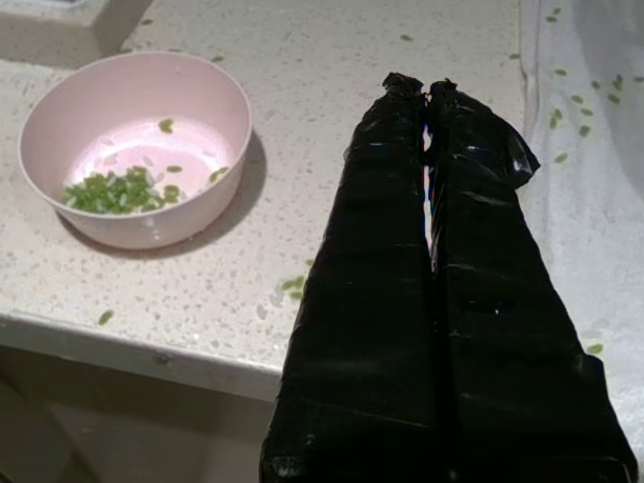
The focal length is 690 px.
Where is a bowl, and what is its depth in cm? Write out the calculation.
Pixel: (147, 111)
Edge pixels: (68, 221), (216, 67)
Size in pixels = sqrt((216 - 68)^2 + (221 - 67)^2) = 214 px
Real size ≈ 11.7 cm
Depth = focal length * real size / size in pixels = 690 * 11.7 / 214 = 37.7 cm
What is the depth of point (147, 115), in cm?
41.3
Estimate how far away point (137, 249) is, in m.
0.361
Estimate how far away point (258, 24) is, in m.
0.486
